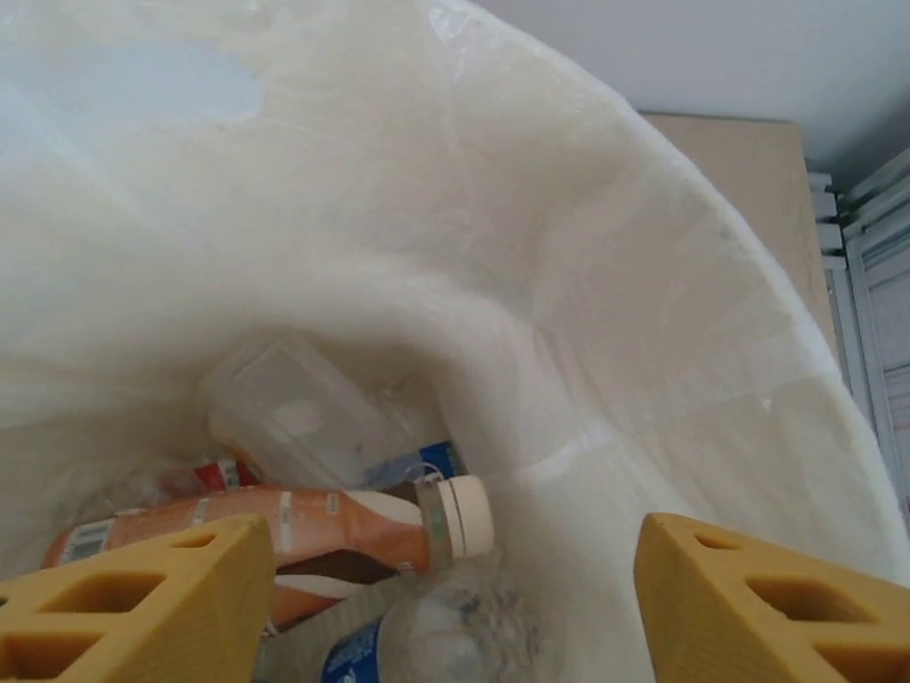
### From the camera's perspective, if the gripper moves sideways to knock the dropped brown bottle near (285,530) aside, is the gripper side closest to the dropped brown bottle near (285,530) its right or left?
Left

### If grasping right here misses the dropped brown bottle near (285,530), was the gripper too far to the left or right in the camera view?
Right

